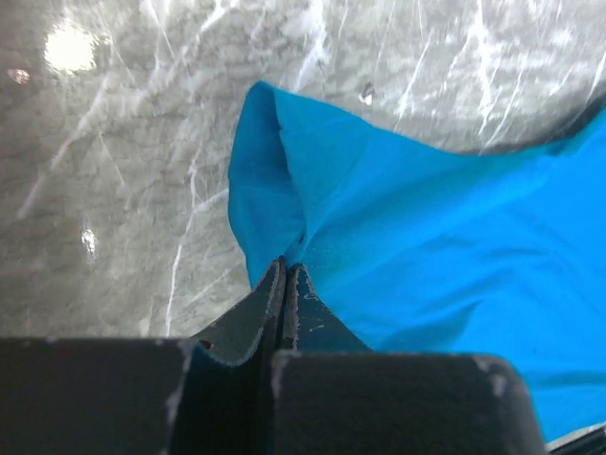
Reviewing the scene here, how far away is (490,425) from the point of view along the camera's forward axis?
3.0 centimetres

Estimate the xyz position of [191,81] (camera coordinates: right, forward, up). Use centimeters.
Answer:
(-5.7, 20.7, 7.5)

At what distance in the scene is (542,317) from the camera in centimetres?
38.7

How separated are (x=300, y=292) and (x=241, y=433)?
0.05 meters

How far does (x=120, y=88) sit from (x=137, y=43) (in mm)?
23

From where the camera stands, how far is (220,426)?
0.05 meters

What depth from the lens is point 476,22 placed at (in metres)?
0.26

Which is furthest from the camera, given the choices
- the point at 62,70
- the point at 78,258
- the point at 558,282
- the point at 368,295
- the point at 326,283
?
the point at 558,282

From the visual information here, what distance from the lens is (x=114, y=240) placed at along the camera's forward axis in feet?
0.72

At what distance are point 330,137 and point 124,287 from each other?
14.3cm

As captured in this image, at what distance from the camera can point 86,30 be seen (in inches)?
7.23

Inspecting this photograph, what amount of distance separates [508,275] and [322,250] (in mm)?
192

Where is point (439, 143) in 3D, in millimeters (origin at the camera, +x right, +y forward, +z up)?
(93, 276, 57)

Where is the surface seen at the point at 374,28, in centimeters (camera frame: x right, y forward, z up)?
(4.1, 23.3, 11.5)

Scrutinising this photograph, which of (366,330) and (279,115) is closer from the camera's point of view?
(279,115)

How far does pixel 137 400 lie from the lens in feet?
0.10

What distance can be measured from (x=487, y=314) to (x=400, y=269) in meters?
0.11

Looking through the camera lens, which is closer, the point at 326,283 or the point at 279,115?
the point at 279,115

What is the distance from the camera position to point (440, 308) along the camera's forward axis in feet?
1.09

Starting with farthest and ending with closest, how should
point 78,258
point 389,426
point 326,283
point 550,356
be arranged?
point 550,356, point 326,283, point 78,258, point 389,426

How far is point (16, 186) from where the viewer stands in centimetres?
19.5

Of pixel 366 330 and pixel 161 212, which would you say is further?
pixel 366 330

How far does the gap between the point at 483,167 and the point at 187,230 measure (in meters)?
0.20
